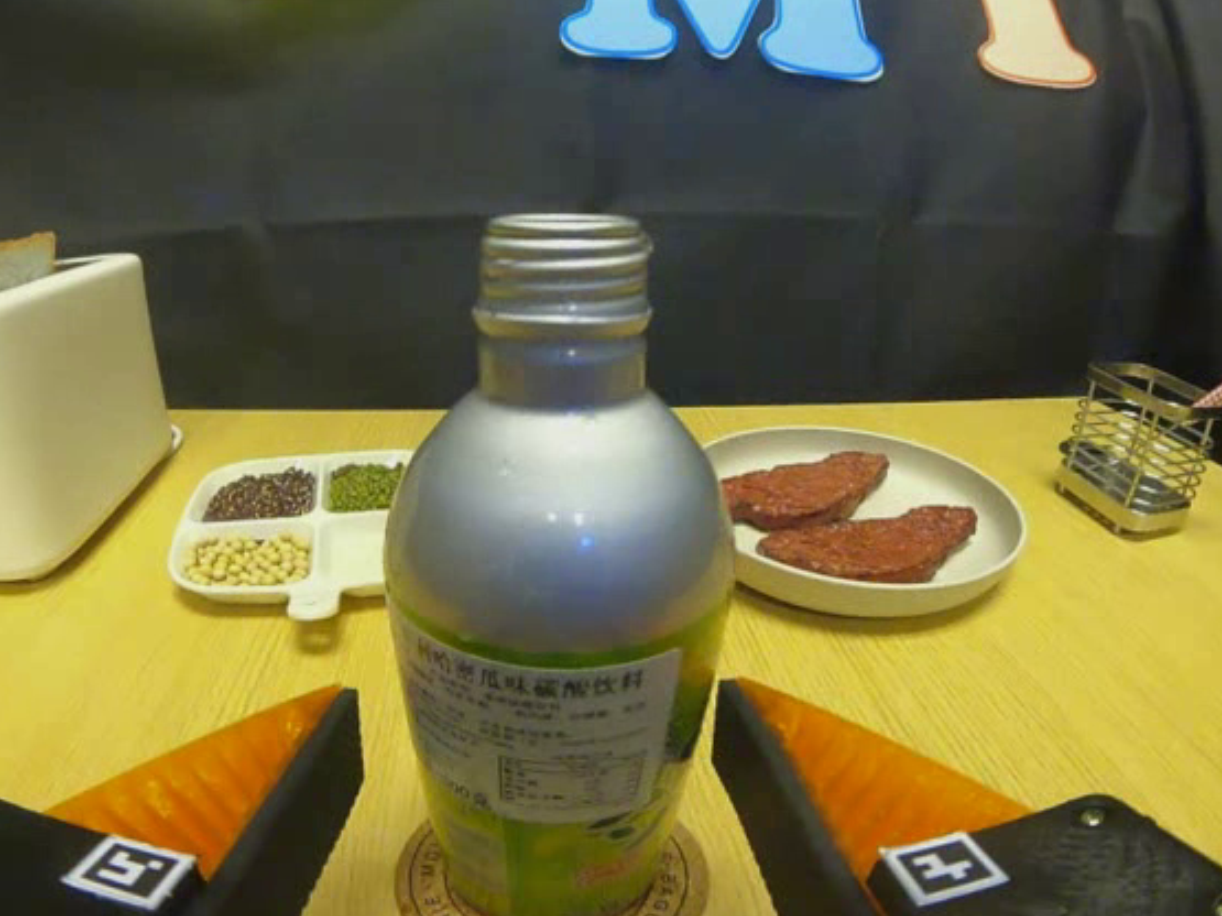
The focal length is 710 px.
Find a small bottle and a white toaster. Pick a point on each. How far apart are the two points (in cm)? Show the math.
Small bottle: pixel (558, 522), depth ≈ 9.8 cm
White toaster: pixel (20, 434), depth ≈ 28.6 cm
Difference across the image ≈ 26.6 cm
Depth difference = 28.6 − 9.8 = 18.8 cm
Total distance = √(difference across the image² + depth difference²) = √(26.6² + 18.8²) = 32.6 cm
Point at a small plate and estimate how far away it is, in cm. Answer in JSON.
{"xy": [930, 478], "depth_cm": 41.3}
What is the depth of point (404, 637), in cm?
11.0
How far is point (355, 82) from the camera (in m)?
0.567
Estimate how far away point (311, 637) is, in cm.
28.6
